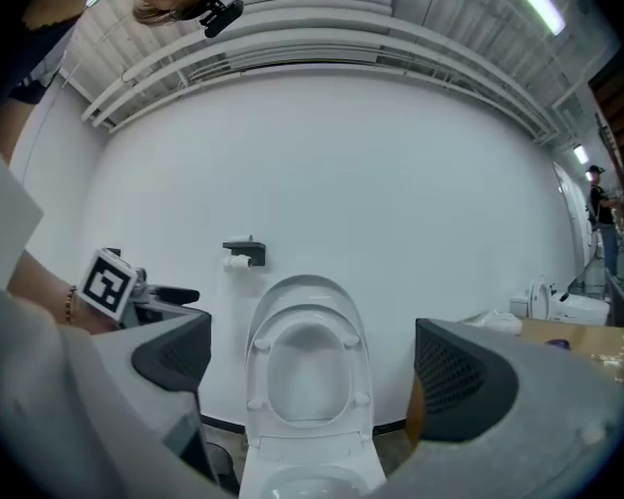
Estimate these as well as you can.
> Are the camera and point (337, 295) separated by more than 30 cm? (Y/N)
Y.
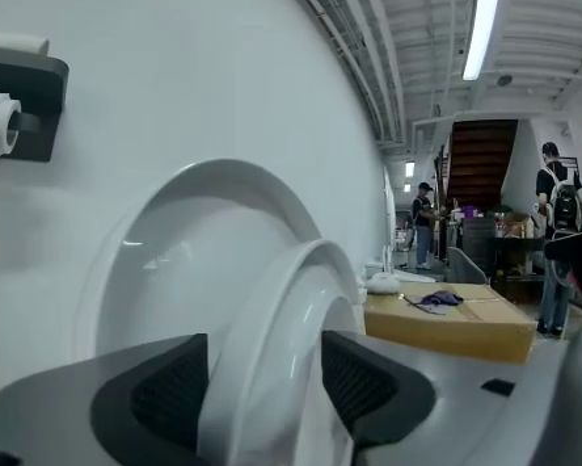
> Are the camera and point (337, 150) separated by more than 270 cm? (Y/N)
N.
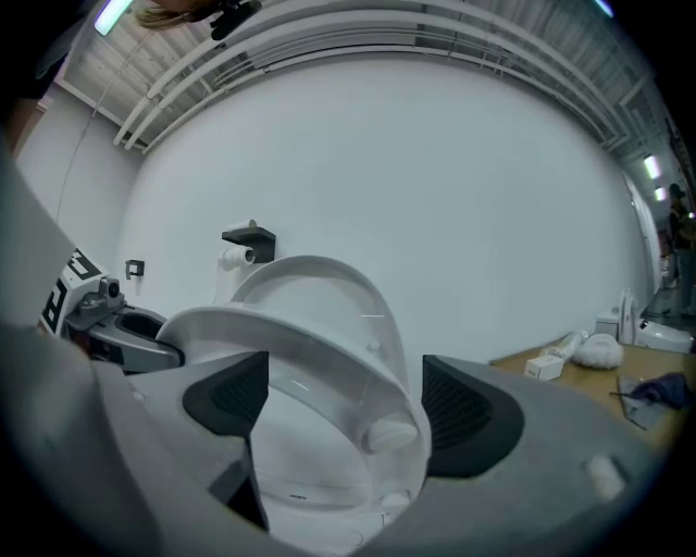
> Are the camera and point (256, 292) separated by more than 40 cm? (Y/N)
N.
